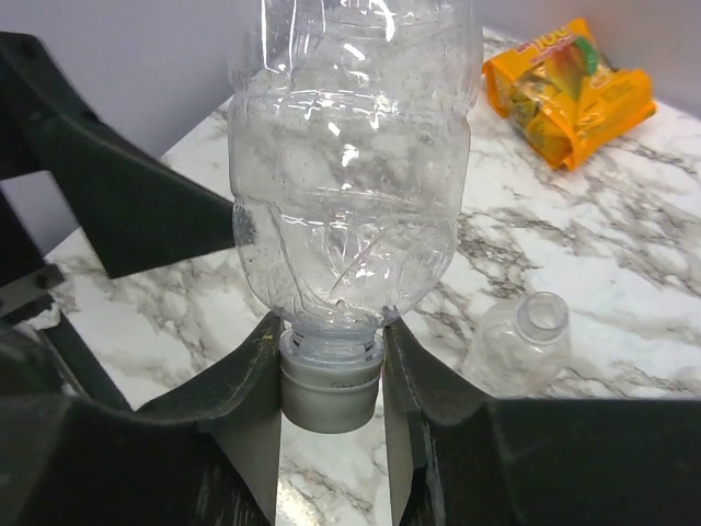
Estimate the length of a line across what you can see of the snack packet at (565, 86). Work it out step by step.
Actual size: about 15.1 cm
Opposite edges: (534, 41), (605, 143)
Size in pixels = sqrt((605 - 534)^2 + (143 - 41)^2) = 124 px
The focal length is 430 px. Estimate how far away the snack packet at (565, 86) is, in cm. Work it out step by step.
Distance from the camera = focal length * actual size / size in pixels = 430 * 15.1 / 124 = 52.4 cm
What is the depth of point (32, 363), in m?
0.08
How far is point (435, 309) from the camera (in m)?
0.47
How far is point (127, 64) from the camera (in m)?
0.56
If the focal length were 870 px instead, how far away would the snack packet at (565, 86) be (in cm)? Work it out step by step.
Distance from the camera = focal length * actual size / size in pixels = 870 * 15.1 / 124 = 105.9 cm
